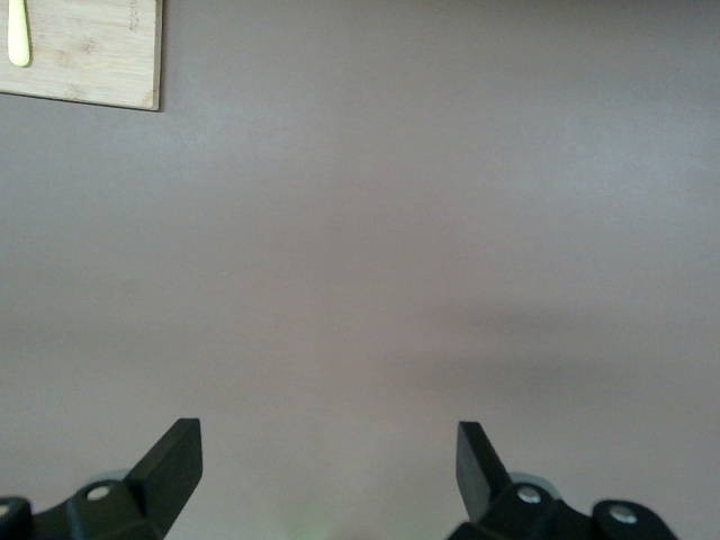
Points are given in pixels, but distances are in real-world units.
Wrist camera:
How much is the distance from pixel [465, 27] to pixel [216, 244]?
Roughly 42.6 cm.
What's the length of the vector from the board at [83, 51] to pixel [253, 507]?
Roughly 67.5 cm.
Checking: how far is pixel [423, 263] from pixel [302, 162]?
Roughly 21.1 cm.
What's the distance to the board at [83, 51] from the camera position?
Roughly 54.0 cm.
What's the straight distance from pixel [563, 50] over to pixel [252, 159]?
Roughly 42.0 cm.
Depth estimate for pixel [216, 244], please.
Roughly 58.9 cm.
